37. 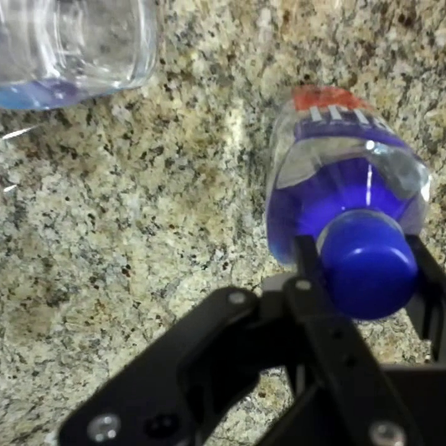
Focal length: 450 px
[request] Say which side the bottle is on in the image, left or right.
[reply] right
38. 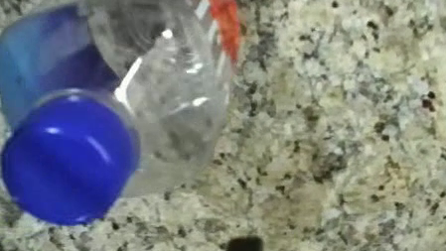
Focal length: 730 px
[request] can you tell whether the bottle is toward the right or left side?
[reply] left
